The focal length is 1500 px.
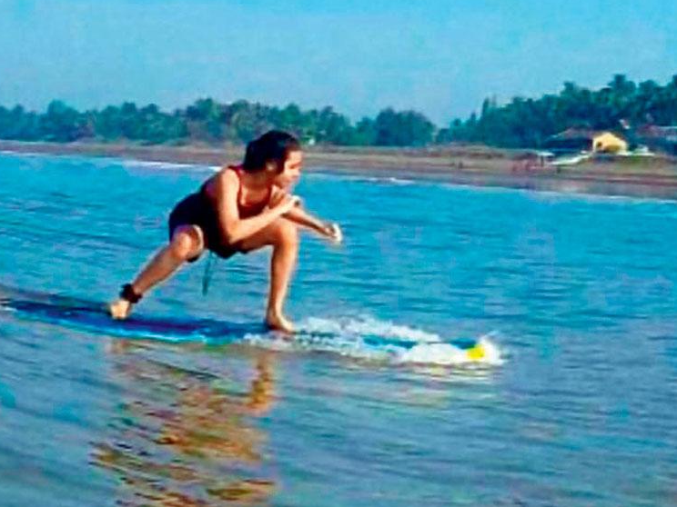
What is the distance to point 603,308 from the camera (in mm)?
11807

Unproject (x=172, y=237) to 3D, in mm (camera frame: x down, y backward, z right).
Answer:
(-88, -8281, -919)

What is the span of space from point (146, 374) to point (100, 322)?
169cm

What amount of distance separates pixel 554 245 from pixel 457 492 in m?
16.6

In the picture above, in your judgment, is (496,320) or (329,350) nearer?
(329,350)

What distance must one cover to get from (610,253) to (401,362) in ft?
41.4

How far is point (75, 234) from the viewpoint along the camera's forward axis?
55.9ft

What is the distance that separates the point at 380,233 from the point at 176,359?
15.1m

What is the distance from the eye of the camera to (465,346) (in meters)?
8.20

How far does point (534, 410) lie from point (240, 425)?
1.62 m

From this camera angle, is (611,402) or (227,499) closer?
(227,499)

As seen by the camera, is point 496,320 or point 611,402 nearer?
point 611,402

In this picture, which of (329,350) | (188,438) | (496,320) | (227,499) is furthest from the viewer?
(496,320)

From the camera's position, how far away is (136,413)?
545 cm

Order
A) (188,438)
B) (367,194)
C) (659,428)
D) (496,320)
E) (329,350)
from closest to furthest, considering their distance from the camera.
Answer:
1. (188,438)
2. (659,428)
3. (329,350)
4. (496,320)
5. (367,194)

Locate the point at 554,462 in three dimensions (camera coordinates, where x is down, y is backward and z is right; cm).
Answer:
(75, -536, 77)

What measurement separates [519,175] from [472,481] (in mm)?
65958

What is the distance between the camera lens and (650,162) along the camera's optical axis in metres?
76.5

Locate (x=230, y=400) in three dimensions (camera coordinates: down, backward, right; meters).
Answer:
(0.60, -6.09, -0.44)

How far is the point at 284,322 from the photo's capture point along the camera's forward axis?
8456 mm

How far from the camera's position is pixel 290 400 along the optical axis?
6241 mm

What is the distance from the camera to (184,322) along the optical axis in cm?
852

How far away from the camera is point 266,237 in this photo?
830 centimetres
